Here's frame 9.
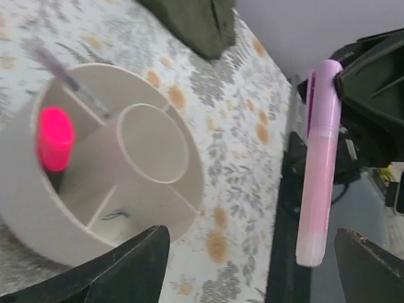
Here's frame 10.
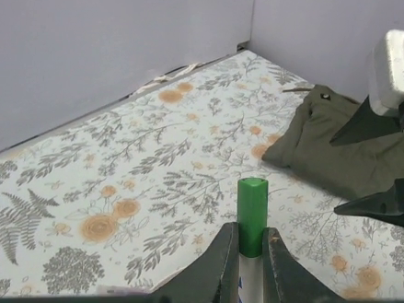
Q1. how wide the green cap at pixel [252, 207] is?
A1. Roughly 12 mm.

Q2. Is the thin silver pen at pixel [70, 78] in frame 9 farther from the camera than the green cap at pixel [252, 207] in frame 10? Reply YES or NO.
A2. YES.

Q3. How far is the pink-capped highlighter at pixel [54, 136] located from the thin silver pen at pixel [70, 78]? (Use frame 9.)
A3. Roughly 71 mm.

